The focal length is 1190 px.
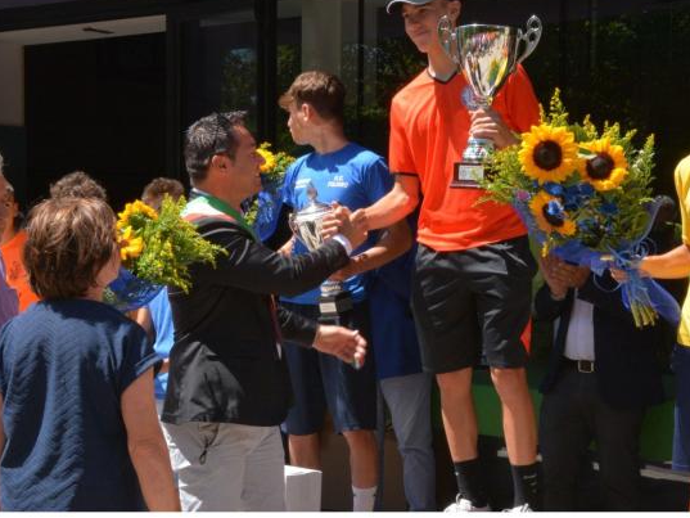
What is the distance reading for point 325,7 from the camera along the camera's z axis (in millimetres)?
7947

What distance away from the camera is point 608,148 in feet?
12.6

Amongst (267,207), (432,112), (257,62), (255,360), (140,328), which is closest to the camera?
(140,328)

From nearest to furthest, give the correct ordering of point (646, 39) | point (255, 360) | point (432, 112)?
1. point (255, 360)
2. point (432, 112)
3. point (646, 39)

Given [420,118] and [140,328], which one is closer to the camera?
[140,328]

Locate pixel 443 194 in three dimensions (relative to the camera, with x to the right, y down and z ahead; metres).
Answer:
(0.38, -0.24, 4.50)

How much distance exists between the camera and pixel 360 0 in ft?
25.5

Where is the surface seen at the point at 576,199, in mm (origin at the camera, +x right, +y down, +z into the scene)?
(752, -192, 3846)

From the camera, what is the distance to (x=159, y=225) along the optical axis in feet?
11.8

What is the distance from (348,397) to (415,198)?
3.04 feet

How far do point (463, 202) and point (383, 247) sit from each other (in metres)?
0.56

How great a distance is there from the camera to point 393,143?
4.72m

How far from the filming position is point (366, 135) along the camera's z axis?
7833 mm

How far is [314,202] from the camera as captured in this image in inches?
172

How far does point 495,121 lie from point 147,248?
1.30 meters

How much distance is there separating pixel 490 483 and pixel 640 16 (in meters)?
2.81

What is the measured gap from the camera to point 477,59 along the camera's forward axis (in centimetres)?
417

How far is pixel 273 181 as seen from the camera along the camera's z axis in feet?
18.0

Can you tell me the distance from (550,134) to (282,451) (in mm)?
1337

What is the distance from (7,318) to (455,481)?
2.84 meters

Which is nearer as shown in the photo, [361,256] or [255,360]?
[255,360]

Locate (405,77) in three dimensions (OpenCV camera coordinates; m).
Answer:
(0.39, -1.18, 7.70)

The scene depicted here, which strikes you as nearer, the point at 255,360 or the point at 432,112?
the point at 255,360
